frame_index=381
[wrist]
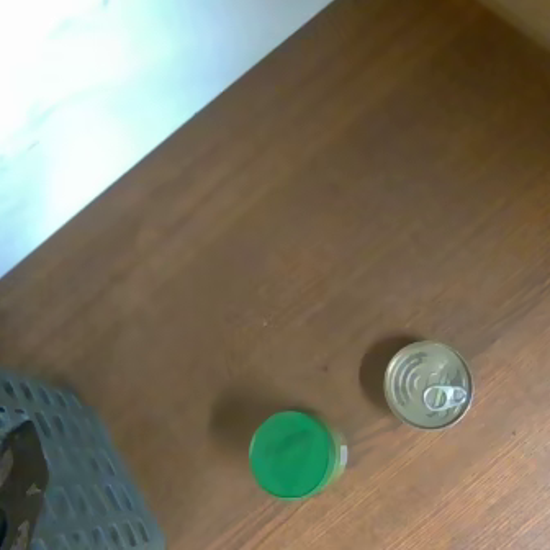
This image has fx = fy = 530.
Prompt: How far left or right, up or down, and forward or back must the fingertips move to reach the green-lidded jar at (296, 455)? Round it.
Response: Left: 2 cm, down: 24 cm, forward: 24 cm.

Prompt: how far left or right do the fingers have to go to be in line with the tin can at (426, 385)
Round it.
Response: Right: 9 cm.

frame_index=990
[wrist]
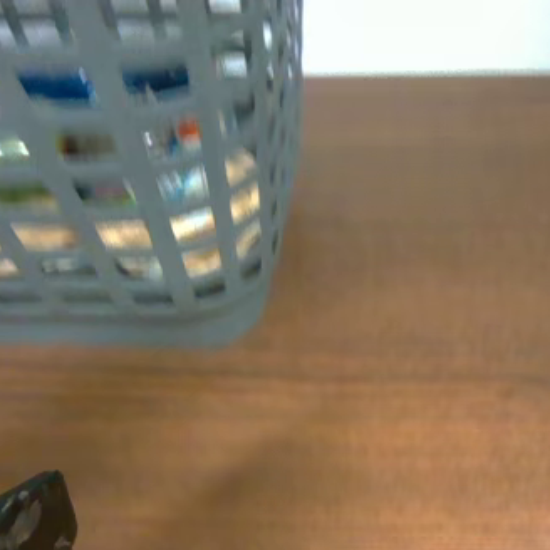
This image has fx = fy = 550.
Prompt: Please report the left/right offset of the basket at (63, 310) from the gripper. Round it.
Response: Left: 16 cm.

